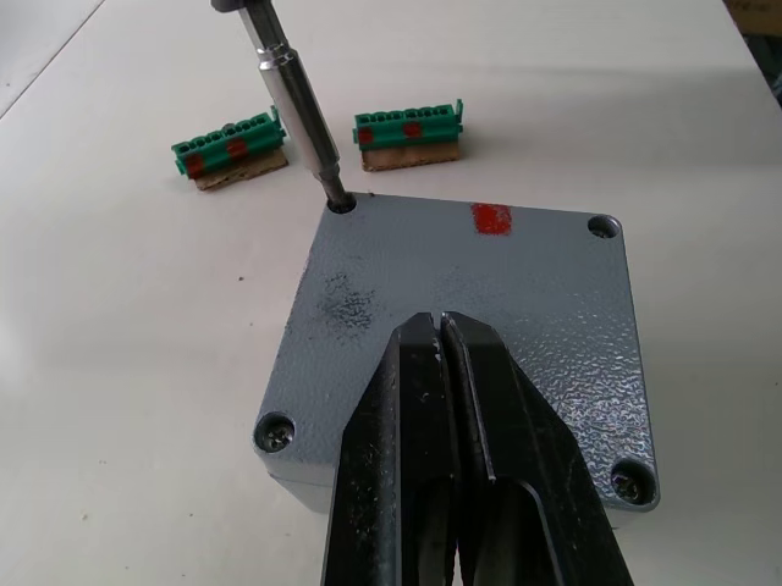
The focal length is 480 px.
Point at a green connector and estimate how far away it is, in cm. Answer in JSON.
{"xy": [213, 151], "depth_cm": 20.9}
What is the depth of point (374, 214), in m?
0.13
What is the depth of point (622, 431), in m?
0.09
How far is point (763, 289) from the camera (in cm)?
18.0
